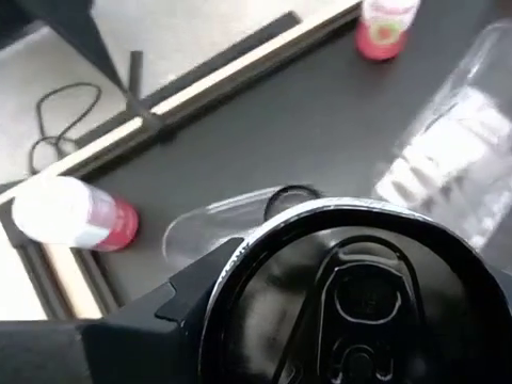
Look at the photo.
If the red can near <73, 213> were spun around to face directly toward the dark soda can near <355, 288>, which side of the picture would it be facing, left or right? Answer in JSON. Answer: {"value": "right"}
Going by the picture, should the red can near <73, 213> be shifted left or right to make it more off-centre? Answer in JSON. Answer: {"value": "left"}
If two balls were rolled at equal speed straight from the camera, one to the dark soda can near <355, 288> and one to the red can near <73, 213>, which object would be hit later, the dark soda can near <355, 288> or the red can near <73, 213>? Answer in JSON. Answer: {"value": "the red can"}
